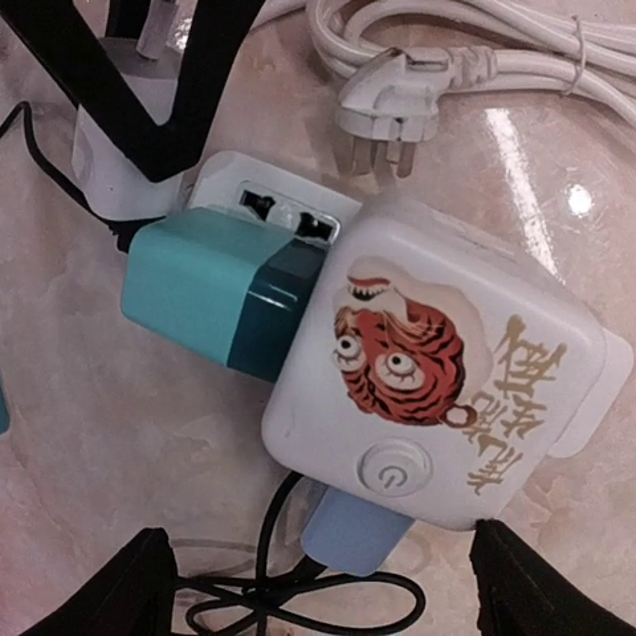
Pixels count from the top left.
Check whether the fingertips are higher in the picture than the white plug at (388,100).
nope
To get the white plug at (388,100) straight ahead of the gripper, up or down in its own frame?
up
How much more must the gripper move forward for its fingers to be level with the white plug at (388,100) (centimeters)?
~8.5 centimetres
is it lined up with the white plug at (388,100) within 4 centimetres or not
nope
